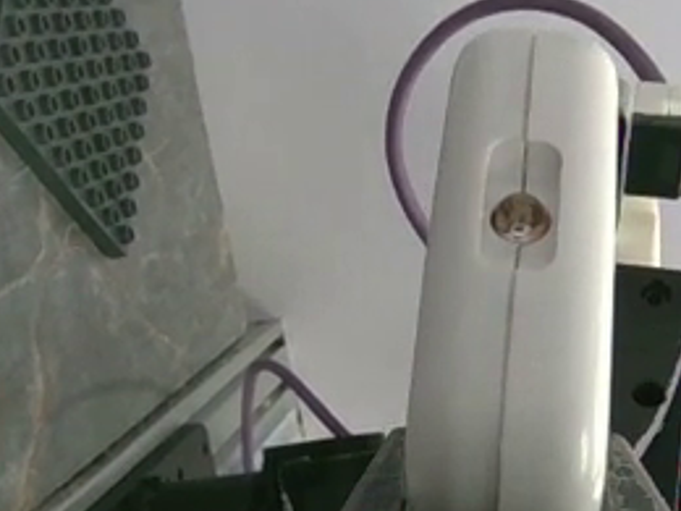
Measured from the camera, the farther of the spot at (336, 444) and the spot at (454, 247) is the spot at (336, 444).
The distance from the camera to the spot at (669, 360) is 26.6 centimetres.
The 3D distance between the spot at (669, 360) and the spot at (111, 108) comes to 37.8 centimetres.
